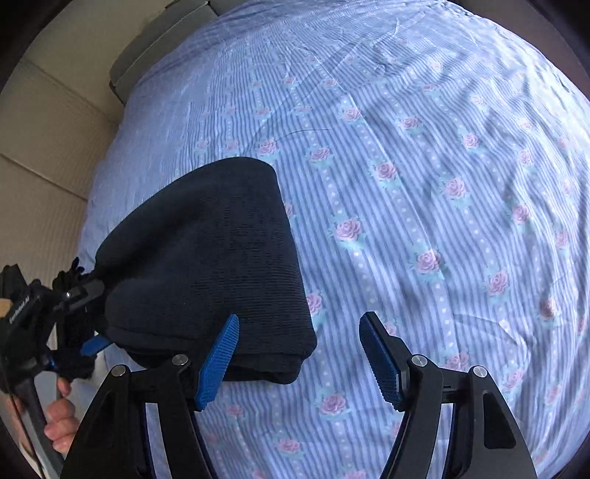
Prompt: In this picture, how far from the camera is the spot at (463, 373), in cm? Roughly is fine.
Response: Close to 6 cm.

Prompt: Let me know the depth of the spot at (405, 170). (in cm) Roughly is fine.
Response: I'd estimate 18 cm.

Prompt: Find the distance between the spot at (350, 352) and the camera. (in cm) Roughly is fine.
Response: Maybe 16 cm.

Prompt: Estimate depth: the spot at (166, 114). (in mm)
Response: Around 454 mm.

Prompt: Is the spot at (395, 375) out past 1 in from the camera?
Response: Yes.

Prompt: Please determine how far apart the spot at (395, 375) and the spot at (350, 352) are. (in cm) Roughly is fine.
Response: It's about 10 cm.

